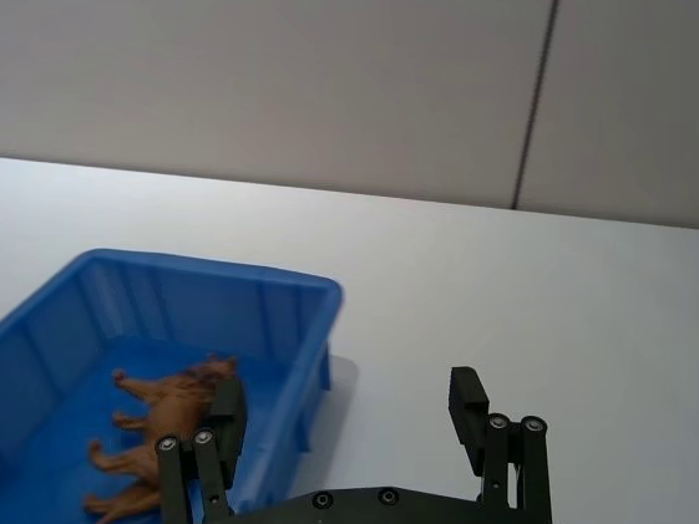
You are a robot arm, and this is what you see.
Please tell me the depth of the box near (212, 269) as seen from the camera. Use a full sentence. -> The depth at the box near (212, 269) is 29.9 centimeters.
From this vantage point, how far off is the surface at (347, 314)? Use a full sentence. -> The depth at the surface at (347, 314) is 37.2 centimeters.
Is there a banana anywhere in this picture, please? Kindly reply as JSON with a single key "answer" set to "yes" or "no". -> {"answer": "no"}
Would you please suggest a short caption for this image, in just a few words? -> Toy animal in a blue bin
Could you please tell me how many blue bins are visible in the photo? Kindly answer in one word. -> One
